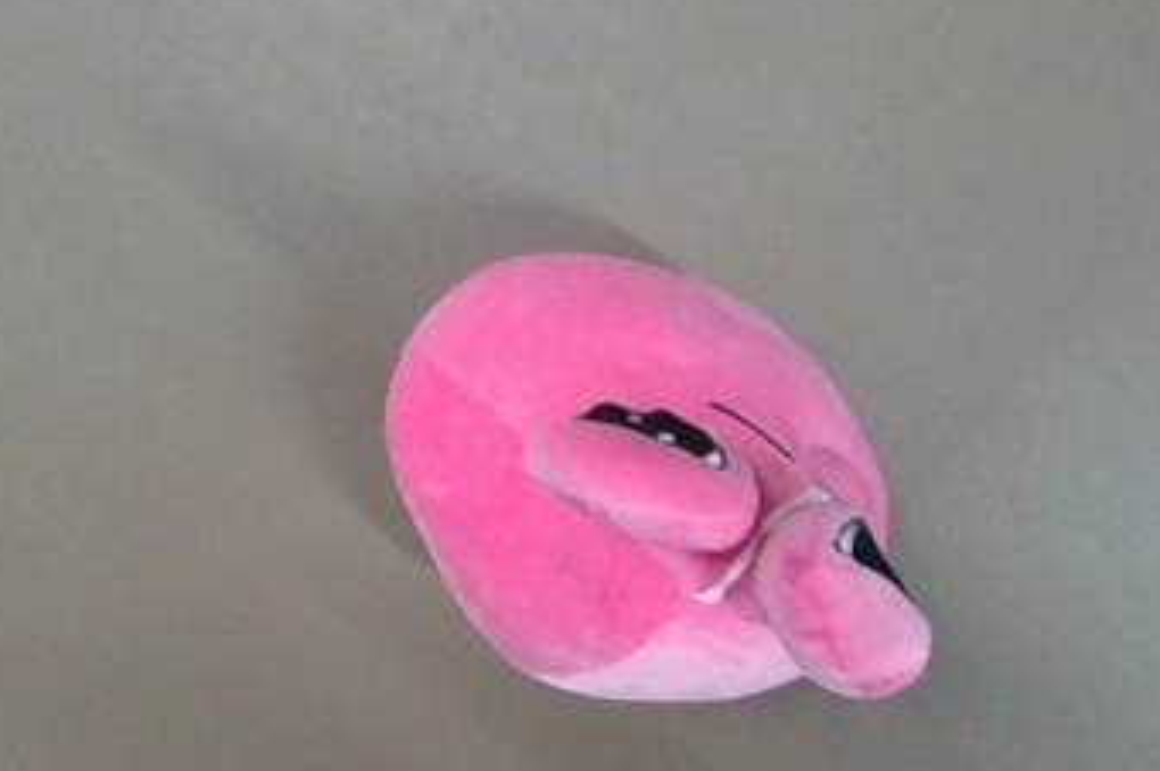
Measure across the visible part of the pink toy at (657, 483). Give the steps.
True size ≈ 14.5 cm
Edge pixels: (653, 266), (661, 696)
Size in pixels = √((661 - 653)² + (696 - 266)²) = 430 px
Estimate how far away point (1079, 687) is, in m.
0.552
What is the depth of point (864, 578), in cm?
36.7
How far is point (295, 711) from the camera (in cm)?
57.2
